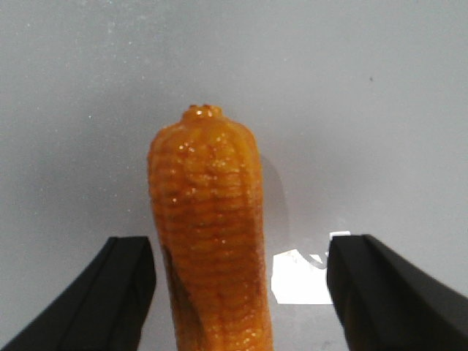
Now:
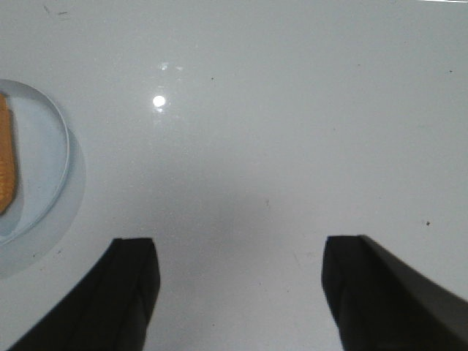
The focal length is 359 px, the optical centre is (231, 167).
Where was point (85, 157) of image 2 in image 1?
out of view
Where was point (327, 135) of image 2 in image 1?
[358, 91]
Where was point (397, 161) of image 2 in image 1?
out of view
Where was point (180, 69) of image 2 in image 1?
out of view
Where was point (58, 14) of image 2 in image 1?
out of view
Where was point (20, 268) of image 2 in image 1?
out of view
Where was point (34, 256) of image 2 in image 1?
out of view
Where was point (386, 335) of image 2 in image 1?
on the gripper
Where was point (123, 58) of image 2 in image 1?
out of view
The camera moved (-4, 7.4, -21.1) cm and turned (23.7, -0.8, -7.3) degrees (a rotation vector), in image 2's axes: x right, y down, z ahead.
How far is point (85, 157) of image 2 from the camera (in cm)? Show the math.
Same point in image 1: out of view, so can't triangulate
Depth by eye ≈ 36.8 cm
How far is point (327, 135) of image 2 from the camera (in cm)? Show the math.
Same point in image 1: (358, 91)
Lens distortion: small
Without the rotation = (358, 91) rotated by (-23.7, 0.8, 7.3) degrees = (364, 259)
Parallax in y = 259 - 135 = 124 px
Pixels from centre = 259 - 167 = 92 px
Depth = (focal length * move down - pixels from centre * move ahead) / parallax = (359 * 7.4 - 92 * (-21.1)) / 124 = (2656.6 - (-1941.2)) / 124 = 4597.8 / 124 = 37.1 cm
